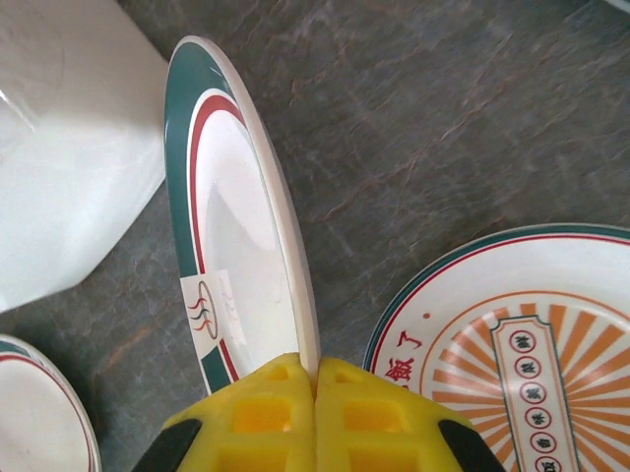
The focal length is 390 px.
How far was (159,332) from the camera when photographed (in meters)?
0.266

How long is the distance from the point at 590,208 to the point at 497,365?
84mm

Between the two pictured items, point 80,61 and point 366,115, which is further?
point 366,115

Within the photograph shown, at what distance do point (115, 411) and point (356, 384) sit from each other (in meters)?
0.291

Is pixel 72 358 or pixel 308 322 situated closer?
pixel 308 322

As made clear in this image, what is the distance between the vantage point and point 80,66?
0.513 ft

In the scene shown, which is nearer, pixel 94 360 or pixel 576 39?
pixel 576 39

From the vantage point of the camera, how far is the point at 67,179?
0.173 m

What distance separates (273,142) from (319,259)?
71 mm

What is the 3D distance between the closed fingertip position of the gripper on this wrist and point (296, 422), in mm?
30

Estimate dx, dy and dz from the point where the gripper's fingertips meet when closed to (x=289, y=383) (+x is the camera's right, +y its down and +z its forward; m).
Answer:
(-0.006, -0.005, -0.017)

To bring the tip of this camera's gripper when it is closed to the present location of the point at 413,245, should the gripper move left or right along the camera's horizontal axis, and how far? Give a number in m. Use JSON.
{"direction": "right", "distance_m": 0.049}

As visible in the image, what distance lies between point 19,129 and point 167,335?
16.8 cm

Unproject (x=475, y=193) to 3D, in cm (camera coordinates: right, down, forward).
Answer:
(7.6, -1.9, 18.5)

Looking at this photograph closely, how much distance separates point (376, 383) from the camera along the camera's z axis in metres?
0.077

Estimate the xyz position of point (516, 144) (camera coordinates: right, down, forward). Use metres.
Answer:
(0.091, -0.041, 0.176)

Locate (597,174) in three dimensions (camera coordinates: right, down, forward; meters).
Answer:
(0.122, -0.026, 0.167)

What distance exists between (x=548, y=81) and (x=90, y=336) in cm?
33.6

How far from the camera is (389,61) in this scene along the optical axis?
0.190 metres

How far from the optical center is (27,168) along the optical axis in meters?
0.150

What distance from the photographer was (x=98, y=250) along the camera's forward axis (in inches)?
9.71

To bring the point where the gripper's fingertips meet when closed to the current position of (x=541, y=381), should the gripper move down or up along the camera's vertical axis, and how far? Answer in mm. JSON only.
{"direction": "down", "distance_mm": 35}

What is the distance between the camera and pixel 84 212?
0.660 ft

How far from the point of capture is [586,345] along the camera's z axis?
0.564 ft

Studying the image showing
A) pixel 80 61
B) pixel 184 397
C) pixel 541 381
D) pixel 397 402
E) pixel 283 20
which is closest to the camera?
pixel 397 402

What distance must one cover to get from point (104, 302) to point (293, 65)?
8.44 inches

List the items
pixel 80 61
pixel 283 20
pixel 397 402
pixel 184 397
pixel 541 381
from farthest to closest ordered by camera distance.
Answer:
pixel 184 397 > pixel 283 20 > pixel 541 381 > pixel 80 61 > pixel 397 402
